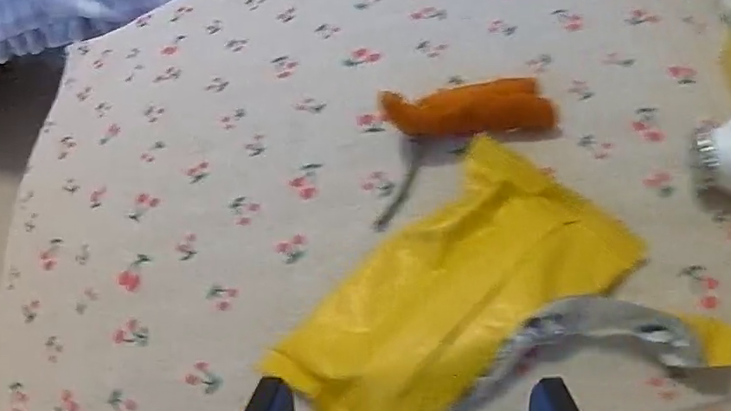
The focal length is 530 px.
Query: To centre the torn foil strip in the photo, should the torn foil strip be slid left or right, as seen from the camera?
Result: left
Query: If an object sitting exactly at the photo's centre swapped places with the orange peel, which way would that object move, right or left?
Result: right
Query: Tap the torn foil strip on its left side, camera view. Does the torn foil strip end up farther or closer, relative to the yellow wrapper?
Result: farther
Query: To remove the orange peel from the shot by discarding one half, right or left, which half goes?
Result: right
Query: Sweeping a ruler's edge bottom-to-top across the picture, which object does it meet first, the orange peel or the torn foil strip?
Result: the torn foil strip
